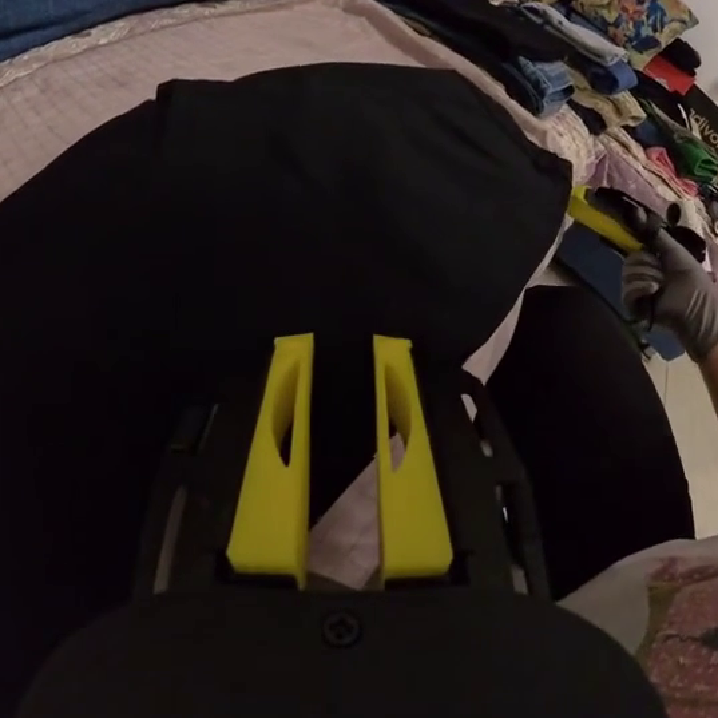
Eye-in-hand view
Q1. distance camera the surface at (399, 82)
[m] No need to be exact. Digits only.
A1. 0.42

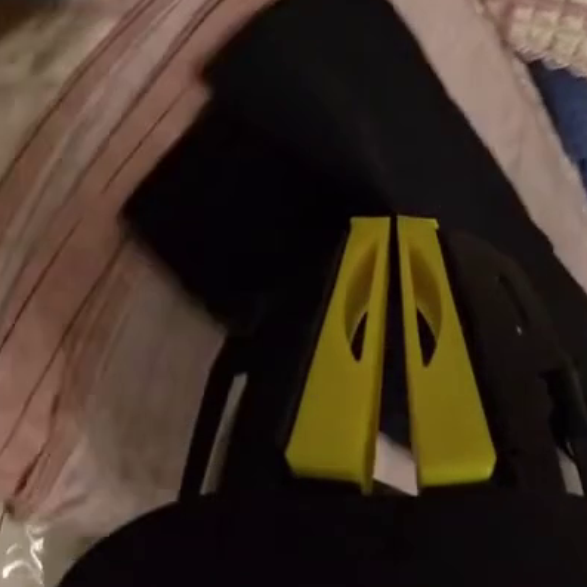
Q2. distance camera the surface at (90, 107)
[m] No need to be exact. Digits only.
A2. 0.20

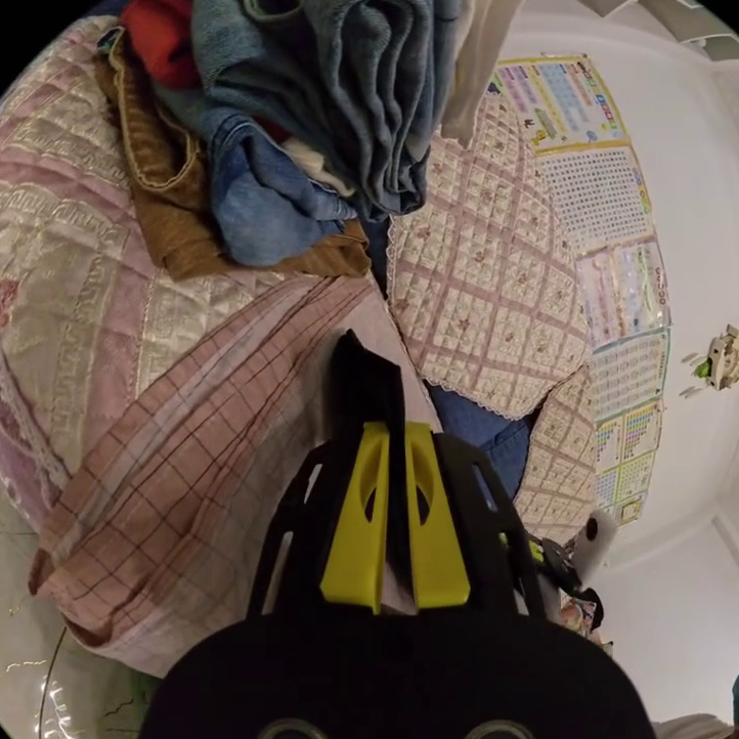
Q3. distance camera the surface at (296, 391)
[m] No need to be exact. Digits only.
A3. 0.28

